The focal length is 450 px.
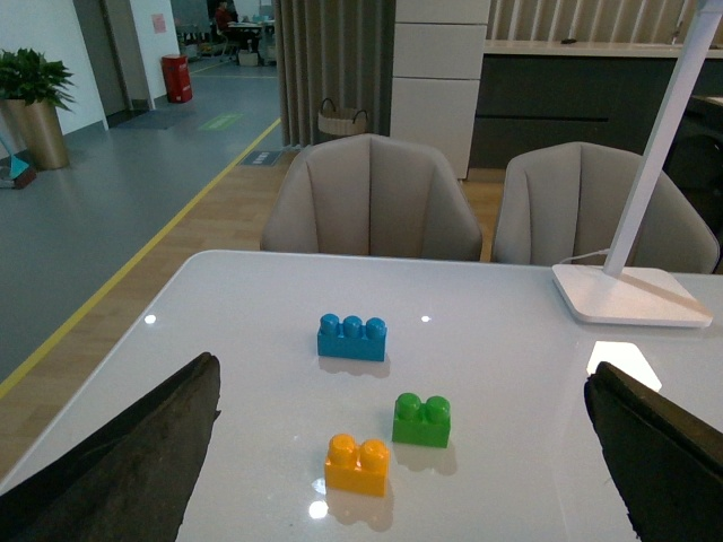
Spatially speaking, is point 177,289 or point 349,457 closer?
point 349,457

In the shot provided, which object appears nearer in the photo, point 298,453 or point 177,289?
point 298,453

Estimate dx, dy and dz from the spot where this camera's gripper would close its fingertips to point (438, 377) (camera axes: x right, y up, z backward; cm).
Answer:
(9.9, -11.6, -51.6)

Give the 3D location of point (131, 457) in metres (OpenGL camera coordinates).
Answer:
(-0.035, -0.027, -0.068)

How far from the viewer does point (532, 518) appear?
44.5 centimetres

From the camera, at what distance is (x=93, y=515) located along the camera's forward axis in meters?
0.060

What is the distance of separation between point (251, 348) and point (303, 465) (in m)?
0.226

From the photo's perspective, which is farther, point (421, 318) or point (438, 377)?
point (421, 318)

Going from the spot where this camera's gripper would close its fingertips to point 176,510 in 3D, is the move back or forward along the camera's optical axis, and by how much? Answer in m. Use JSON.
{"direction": "back", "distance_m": 0.019}

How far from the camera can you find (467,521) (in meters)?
0.445

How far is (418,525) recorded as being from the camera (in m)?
0.441

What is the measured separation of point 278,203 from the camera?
994 millimetres

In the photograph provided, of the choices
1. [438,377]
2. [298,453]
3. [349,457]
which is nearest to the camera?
[349,457]

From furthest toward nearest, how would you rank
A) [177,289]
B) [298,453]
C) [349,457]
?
[177,289], [298,453], [349,457]

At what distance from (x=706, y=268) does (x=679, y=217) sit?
0.382 ft

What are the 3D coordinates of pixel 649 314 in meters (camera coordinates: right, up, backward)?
(0.466, -0.060, -0.722)

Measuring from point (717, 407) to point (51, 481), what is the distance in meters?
0.743

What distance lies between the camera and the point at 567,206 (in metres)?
0.988

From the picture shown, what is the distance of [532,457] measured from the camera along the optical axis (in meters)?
0.505

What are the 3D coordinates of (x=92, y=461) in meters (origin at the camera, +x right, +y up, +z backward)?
(-0.039, -0.027, -0.066)

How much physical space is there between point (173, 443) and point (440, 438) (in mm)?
469

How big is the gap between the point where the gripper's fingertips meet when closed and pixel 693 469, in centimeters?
5.4

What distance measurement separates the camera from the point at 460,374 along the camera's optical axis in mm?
625

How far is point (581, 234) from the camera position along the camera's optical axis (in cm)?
100.0

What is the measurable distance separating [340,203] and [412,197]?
163 mm

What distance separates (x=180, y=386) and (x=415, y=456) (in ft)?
1.544

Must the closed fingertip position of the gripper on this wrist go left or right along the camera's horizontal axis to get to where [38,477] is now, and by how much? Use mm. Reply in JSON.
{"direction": "left", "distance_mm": 54}
